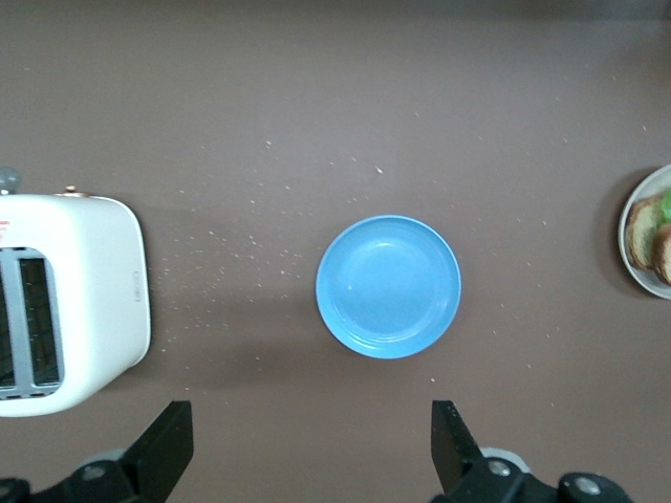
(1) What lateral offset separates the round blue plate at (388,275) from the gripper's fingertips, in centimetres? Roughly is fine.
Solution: right by 8
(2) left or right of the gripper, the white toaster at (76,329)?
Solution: left
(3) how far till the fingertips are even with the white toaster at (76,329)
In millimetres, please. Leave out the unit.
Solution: 229
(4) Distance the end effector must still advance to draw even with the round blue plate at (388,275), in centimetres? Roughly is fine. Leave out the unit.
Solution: 40
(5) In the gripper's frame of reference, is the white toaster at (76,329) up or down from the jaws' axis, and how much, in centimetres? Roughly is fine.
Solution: down by 3
